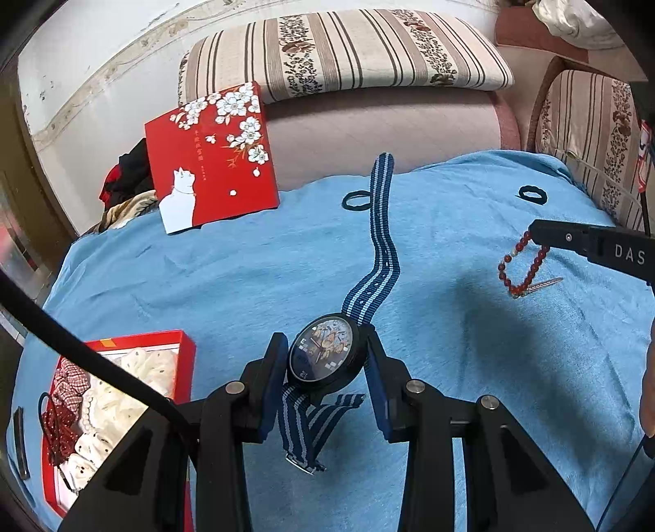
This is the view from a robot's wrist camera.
### Of the spot at pixel (367, 418) and the spot at pixel (217, 307), which is a longer way from the camera?
The spot at pixel (217, 307)

### Of the spot at pixel (348, 438) and the spot at pixel (364, 251), which is a longer way from the camera?
The spot at pixel (364, 251)

### Of the spot at pixel (372, 438) and the spot at pixel (279, 117), which is a longer way from the camera?
The spot at pixel (279, 117)

### Can you tell how far the spot at pixel (444, 138) is from the camera (centimetres)?
45cm

### Find the real distance, not the image one, between the spot at pixel (367, 418) and the spot at pixel (279, 117). Use centimetres.
51cm

